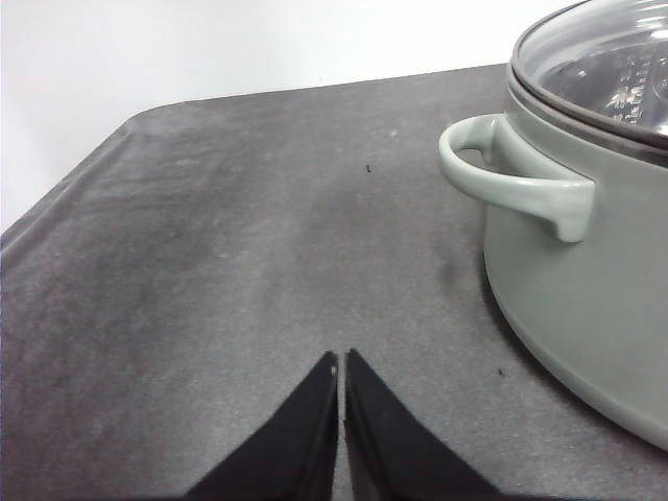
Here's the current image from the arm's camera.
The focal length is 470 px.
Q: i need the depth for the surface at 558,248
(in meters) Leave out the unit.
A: 0.187
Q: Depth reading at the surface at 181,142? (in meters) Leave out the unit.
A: 0.598
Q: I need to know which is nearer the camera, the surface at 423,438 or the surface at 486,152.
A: surface at 423,438
